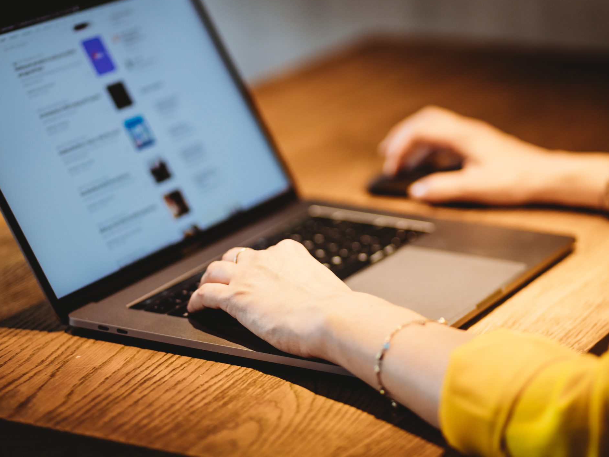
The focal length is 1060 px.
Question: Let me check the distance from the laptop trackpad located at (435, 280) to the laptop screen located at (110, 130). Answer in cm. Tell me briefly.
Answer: I'd say 28.0 centimeters.

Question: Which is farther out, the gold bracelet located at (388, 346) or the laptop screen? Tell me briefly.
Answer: The laptop screen.

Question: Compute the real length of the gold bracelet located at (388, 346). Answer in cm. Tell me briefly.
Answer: That's around 5.3 centimeters.

